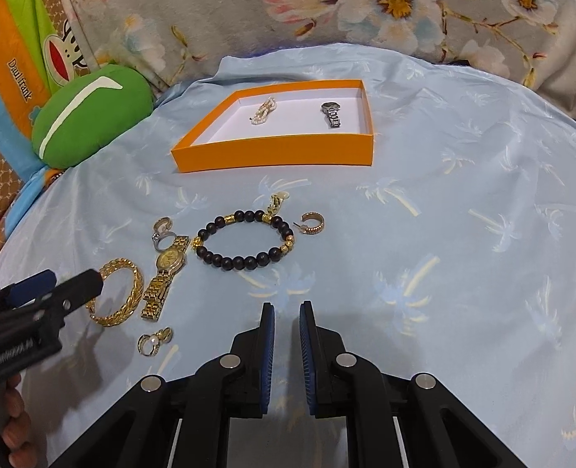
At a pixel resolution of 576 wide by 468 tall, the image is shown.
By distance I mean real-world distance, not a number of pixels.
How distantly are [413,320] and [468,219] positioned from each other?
9.8 cm

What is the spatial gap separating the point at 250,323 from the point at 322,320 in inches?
1.56

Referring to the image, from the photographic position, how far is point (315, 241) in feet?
0.556

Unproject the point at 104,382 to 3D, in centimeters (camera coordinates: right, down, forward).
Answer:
(-11.9, 9.4, 11.4)

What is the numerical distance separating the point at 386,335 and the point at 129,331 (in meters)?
0.159

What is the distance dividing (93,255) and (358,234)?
0.241 m

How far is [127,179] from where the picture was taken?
0.975 ft

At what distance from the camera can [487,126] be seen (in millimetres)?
241

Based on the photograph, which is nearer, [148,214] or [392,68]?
[148,214]

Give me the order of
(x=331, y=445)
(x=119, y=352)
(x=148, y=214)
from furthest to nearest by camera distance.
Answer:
(x=148, y=214) > (x=119, y=352) > (x=331, y=445)

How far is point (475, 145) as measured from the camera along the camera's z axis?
0.223 meters

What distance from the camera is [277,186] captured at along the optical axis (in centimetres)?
21.8

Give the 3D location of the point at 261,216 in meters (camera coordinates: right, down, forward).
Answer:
(-0.020, -0.013, 0.190)

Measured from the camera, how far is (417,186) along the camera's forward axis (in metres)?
0.192

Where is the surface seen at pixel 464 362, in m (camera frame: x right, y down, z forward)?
(0.091, 0.064, 0.096)

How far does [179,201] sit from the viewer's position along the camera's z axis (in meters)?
0.230

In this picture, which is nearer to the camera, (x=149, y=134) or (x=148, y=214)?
(x=148, y=214)

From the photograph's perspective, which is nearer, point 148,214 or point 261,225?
point 261,225

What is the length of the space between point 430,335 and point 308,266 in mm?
83

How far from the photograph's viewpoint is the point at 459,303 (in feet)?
0.393

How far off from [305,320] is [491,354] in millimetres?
105

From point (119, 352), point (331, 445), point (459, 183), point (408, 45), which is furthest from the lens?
point (408, 45)

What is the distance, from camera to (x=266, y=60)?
1.443ft
